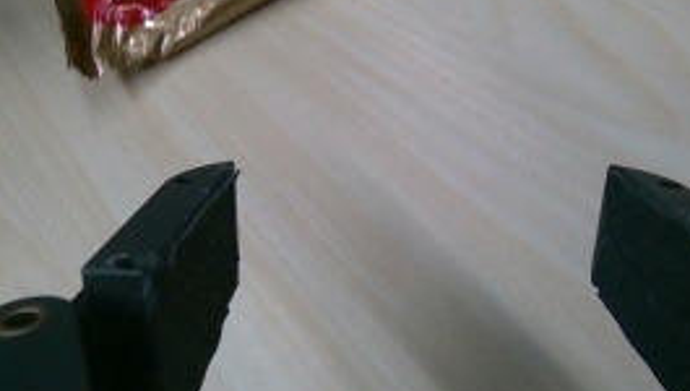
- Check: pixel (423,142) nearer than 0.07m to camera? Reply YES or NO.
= NO.
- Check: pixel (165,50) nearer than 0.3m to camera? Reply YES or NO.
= YES.
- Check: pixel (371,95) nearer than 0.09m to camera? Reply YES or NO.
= NO.
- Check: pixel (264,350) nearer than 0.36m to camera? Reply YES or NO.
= YES.
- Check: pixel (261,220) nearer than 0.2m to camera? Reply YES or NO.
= YES.
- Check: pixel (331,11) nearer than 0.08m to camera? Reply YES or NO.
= NO.
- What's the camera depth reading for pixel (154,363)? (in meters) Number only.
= 0.069
